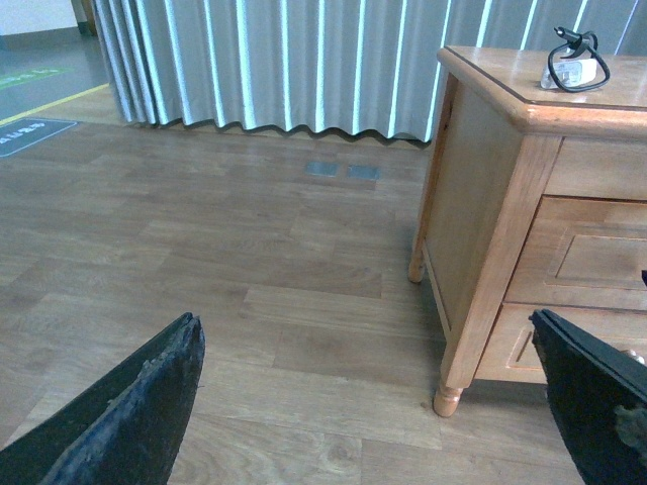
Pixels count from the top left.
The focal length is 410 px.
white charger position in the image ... <573, 74>
